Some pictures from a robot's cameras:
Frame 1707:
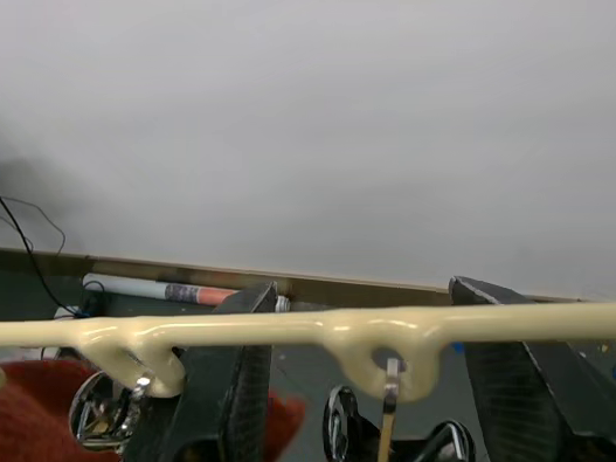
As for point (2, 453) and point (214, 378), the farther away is point (2, 453).
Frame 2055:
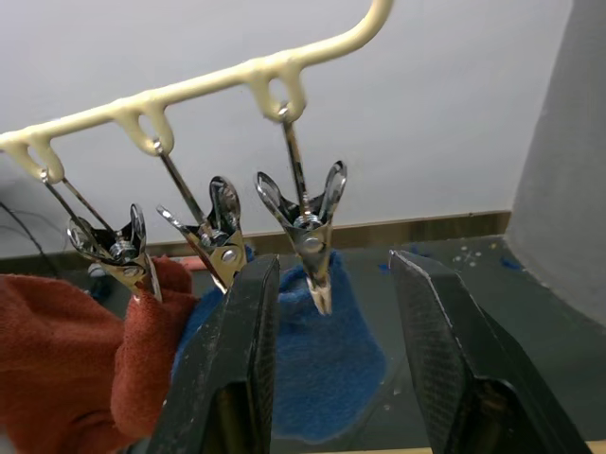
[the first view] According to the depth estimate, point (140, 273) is 119.0 centimetres from the camera.
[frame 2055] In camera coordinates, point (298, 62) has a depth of 12.4 centimetres.
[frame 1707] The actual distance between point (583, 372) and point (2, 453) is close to 14.1 centimetres.
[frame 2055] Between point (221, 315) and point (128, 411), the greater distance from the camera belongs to point (128, 411).
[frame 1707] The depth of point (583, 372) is 6.4 centimetres.
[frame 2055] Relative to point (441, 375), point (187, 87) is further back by 6.6 centimetres.
